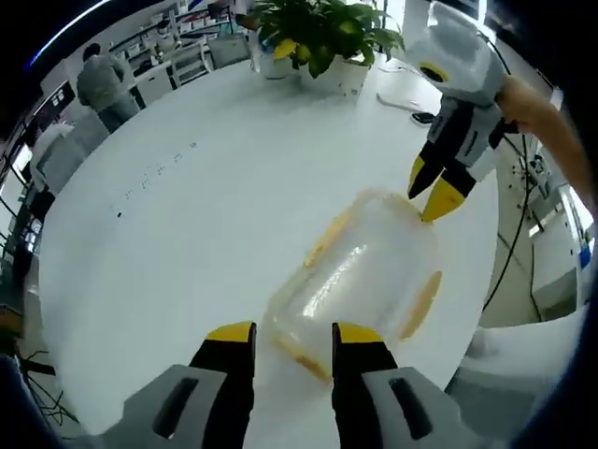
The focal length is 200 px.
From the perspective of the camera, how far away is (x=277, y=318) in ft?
0.657

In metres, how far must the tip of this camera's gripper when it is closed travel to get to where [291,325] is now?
0.087

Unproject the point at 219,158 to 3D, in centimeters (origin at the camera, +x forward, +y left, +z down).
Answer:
(32.5, 14.2, -13.2)

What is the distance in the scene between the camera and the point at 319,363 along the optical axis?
176 millimetres

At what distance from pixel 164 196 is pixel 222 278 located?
196 millimetres

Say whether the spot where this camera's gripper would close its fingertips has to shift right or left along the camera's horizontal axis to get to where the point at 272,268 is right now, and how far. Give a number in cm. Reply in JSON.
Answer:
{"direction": "left", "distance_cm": 2.7}

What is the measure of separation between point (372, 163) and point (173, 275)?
1.167 ft

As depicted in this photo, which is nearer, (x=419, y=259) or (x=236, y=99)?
(x=419, y=259)

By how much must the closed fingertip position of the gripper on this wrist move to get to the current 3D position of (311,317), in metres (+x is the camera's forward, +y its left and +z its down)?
(0.075, -0.018, 0.043)

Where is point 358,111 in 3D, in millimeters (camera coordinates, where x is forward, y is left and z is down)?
(398, -148, -287)

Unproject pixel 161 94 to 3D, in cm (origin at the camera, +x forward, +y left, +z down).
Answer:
(171.3, 185.2, -186.7)

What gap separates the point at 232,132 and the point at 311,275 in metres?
0.332

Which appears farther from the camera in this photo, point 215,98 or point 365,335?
point 215,98

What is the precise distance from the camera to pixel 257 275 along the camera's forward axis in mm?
226

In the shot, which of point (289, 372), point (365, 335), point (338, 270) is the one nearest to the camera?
point (365, 335)

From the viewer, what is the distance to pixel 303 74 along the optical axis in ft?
1.372

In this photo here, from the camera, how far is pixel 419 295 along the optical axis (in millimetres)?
206

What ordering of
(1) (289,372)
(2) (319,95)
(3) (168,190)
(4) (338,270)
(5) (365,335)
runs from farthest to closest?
1. (2) (319,95)
2. (3) (168,190)
3. (4) (338,270)
4. (1) (289,372)
5. (5) (365,335)

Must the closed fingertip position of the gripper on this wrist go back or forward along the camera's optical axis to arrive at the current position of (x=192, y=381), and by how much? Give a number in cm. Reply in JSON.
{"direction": "back", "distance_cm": 7.8}

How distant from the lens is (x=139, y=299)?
0.674ft

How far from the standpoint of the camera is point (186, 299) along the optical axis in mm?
210

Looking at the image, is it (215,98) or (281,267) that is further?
(215,98)

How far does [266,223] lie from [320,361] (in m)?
0.182

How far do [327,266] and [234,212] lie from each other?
146 mm

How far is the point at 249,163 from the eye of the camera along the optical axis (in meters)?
0.314

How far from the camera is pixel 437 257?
9.00 inches

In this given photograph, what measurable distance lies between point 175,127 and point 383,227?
550 mm
